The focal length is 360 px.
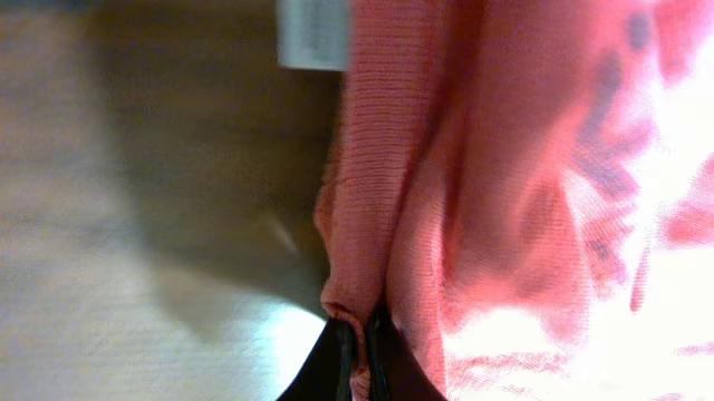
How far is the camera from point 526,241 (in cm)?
9.7

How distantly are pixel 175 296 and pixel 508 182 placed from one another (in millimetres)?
87

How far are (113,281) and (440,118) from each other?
86mm

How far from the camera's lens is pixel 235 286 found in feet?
0.290

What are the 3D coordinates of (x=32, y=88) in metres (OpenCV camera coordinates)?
(-0.061, -0.021, 0.067)

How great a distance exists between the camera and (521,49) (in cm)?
8.4

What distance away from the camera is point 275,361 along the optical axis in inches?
3.89

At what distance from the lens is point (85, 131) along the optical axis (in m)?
0.071

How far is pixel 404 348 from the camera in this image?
0.230 feet

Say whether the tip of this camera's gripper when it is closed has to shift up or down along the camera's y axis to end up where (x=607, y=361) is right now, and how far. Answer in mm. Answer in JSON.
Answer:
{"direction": "down", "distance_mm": 20}

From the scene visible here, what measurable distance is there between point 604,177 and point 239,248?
0.097 meters

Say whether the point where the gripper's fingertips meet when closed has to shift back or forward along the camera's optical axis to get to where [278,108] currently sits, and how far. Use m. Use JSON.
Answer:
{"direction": "back", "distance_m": 0.019}

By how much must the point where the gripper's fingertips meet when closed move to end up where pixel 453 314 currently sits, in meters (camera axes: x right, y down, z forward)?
(0.027, -0.002, 0.006)

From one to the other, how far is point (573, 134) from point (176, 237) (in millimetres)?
99

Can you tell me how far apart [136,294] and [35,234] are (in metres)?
0.024

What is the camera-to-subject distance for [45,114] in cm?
6.9

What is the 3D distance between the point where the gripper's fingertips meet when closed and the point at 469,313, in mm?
32

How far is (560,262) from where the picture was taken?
0.100m

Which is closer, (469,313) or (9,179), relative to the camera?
(9,179)

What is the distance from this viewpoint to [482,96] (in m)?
0.088

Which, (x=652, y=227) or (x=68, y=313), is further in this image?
(x=652, y=227)

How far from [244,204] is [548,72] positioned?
0.077 metres

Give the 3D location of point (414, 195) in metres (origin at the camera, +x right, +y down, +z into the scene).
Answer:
(0.014, -0.001, 0.093)

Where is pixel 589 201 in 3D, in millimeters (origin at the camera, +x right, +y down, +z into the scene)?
(63, 0, 98)

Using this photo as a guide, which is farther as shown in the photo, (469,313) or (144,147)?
(469,313)
